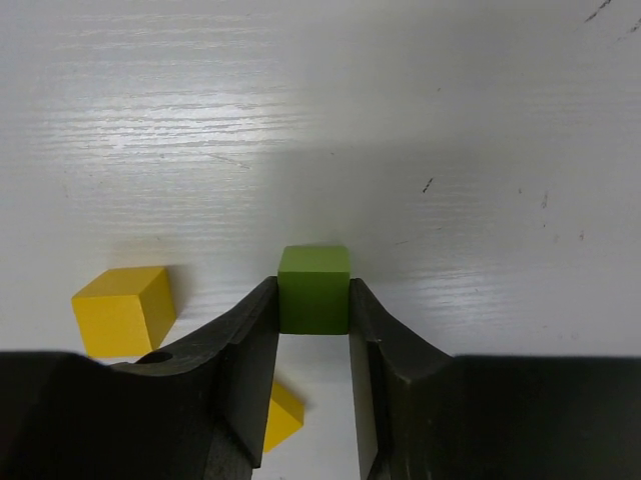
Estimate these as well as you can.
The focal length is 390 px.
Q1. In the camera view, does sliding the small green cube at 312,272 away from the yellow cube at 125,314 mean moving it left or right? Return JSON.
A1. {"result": "right"}

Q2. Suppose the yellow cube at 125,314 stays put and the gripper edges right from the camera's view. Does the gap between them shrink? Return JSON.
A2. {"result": "no"}

